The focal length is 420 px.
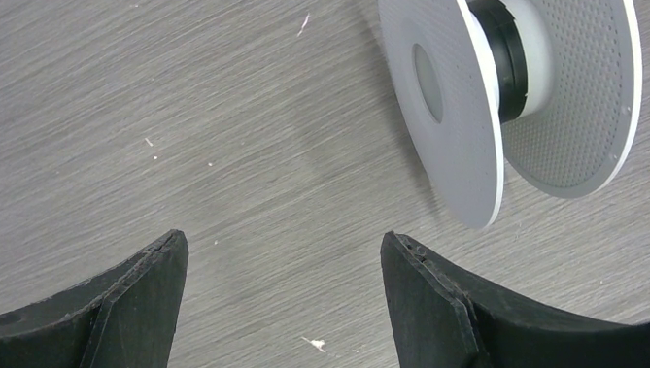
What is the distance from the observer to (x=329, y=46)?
1.296 feet

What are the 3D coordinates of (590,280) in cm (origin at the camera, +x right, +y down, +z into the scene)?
(21.5, 7.8, 35.2)

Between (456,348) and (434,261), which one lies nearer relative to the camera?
(456,348)

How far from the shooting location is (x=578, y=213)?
35.9cm

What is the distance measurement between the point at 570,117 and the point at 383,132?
163mm

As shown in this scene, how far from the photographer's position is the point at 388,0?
0.966ft

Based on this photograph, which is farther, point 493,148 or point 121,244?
point 121,244

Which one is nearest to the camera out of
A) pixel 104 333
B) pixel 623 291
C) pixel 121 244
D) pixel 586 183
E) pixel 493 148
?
pixel 104 333

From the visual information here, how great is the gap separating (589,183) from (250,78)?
286mm

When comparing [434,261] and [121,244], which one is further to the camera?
[121,244]

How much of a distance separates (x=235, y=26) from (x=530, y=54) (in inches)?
10.74

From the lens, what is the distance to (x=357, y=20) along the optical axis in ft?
1.300

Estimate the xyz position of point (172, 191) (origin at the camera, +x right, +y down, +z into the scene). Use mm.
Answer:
(-145, 7, 388)

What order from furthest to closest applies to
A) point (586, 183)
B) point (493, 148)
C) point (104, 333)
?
1. point (586, 183)
2. point (493, 148)
3. point (104, 333)

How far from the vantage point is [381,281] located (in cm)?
36.4

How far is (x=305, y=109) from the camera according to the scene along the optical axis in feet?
1.276

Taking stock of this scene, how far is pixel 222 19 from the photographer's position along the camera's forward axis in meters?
0.407

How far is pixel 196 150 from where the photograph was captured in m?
0.392

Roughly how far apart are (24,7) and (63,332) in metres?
0.506

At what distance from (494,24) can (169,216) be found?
305 mm

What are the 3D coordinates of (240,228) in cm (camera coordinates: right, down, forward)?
(-7.8, 4.1, 37.9)

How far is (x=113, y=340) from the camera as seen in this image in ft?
0.269

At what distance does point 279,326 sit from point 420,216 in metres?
0.156
